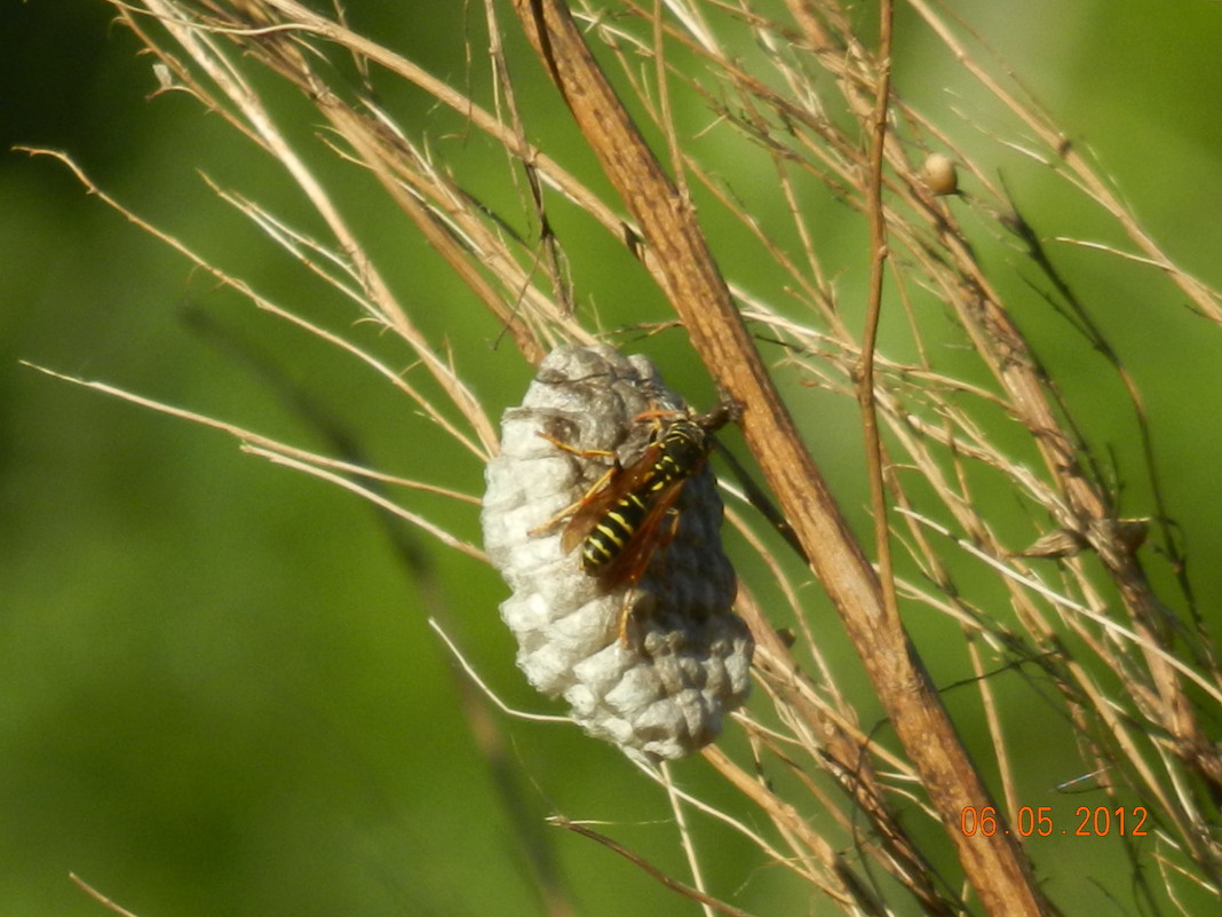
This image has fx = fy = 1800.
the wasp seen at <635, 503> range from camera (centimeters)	14.8
